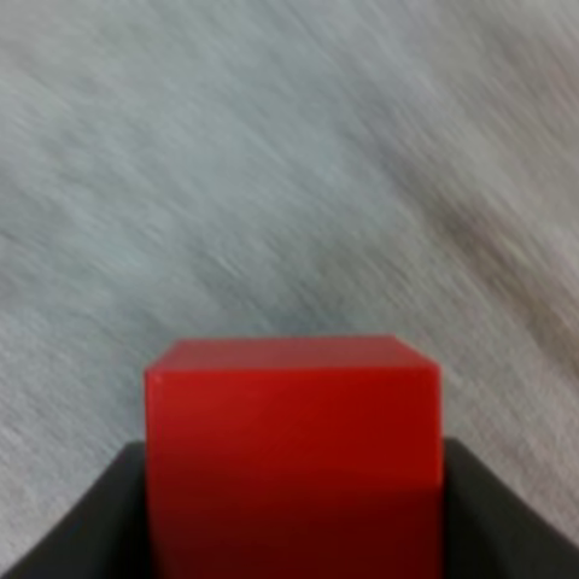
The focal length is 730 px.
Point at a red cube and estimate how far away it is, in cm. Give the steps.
Location: (296, 449)
Edges: (147, 457), (442, 457)
Apparent size = 442 - 147 = 295 px
Physical size ≈ 4.2 cm
Depth = focal length · physical size / apparent size = 730 · 4.2 / 295 = 10.4 cm
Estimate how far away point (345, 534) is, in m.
0.106
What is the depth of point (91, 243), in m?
0.228
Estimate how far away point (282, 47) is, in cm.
22.4
